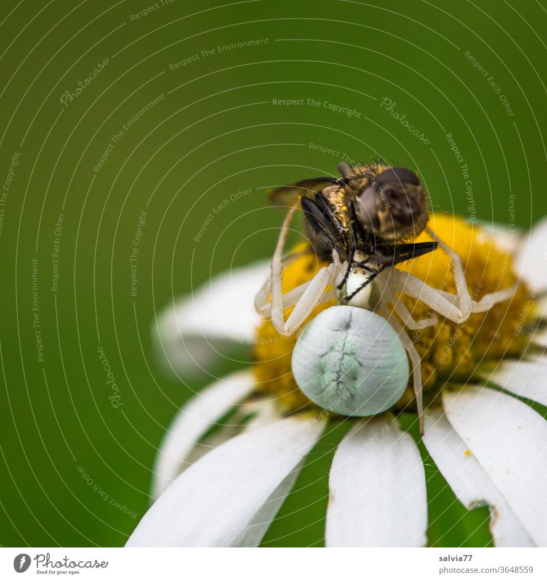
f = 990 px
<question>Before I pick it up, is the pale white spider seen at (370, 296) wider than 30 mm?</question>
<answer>No.</answer>
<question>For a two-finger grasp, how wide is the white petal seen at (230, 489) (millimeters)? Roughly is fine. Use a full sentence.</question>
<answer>Side to side, the width of the white petal seen at (230, 489) is about 6 mm.</answer>
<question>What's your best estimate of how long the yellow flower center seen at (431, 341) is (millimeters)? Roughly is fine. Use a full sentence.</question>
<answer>End to end, the yellow flower center seen at (431, 341) spans about 18 mm.</answer>
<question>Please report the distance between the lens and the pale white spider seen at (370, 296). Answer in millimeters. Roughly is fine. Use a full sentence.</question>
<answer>Measured from the camera, the pale white spider seen at (370, 296) is 59 mm away.</answer>
